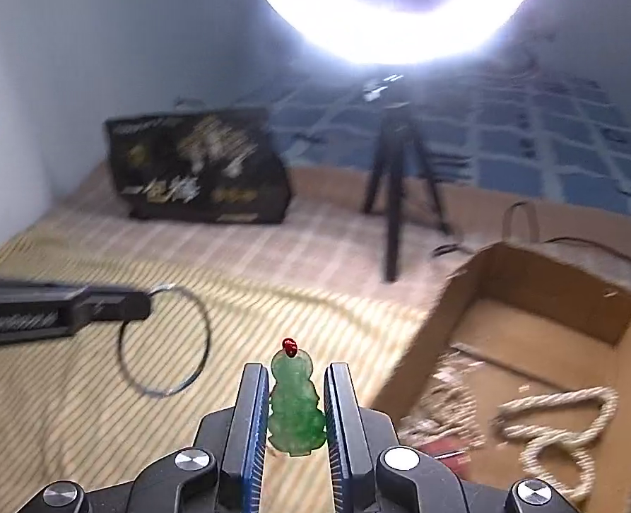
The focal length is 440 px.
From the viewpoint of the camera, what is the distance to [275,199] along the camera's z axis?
507 mm

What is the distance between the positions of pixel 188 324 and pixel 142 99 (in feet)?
1.880

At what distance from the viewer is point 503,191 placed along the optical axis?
588 mm

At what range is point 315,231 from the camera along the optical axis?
504 millimetres

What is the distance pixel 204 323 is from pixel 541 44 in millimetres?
1011

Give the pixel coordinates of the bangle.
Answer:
[207,344]

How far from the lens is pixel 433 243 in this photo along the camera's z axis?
1.553 feet

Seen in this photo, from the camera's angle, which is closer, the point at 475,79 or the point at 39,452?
the point at 39,452

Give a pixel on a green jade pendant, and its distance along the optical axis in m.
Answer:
[297,410], 0.118 m

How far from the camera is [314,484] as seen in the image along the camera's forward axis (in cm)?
25.8

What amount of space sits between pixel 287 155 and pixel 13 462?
0.599 m

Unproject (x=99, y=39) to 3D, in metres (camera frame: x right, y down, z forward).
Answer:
(-0.373, -0.384, 0.625)

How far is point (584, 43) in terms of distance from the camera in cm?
118.0

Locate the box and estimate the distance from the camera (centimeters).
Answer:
(417, 360), 29.0 centimeters

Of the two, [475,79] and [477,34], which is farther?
[475,79]

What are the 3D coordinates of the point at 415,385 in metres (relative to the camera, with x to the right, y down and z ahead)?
(0.071, 0.090, 0.292)

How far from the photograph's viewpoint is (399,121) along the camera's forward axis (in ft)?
1.311

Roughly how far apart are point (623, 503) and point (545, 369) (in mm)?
147

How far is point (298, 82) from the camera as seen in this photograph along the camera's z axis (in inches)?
44.84

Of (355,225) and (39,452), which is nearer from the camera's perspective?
(39,452)

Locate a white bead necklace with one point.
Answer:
(558, 431)
